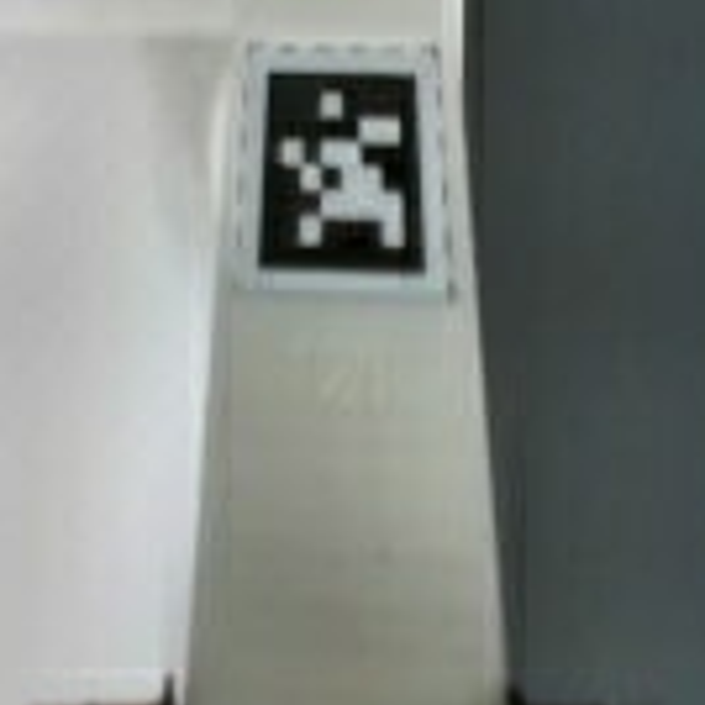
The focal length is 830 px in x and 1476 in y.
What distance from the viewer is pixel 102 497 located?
241 mm

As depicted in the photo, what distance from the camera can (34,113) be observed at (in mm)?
220

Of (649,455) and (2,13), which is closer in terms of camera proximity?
(2,13)

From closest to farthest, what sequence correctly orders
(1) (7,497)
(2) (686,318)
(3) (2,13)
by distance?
(3) (2,13) → (1) (7,497) → (2) (686,318)

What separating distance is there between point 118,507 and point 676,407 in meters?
0.176

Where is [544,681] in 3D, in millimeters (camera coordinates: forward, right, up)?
(284, 63, -61)

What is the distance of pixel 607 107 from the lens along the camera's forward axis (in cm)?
25.4

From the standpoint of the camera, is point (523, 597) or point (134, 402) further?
point (523, 597)

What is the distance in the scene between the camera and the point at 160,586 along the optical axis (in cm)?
24.9

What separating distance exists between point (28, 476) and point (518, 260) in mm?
150

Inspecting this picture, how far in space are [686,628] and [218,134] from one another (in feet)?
0.599

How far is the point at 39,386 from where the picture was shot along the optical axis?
0.232 metres

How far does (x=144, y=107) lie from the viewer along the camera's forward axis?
0.225m

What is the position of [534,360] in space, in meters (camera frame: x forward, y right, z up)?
(0.263, 0.056, -0.001)

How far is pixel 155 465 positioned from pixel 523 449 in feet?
0.376

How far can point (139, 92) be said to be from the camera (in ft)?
0.734

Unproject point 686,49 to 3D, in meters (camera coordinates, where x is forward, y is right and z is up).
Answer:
(0.256, 0.099, 0.051)

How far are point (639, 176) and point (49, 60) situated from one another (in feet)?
0.570

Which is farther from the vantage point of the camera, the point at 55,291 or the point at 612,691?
the point at 612,691

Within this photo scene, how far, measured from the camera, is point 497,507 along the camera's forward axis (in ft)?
0.884

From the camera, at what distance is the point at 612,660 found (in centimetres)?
28.8

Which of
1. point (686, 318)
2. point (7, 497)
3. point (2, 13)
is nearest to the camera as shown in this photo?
point (2, 13)

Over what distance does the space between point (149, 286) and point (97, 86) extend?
3.5 centimetres
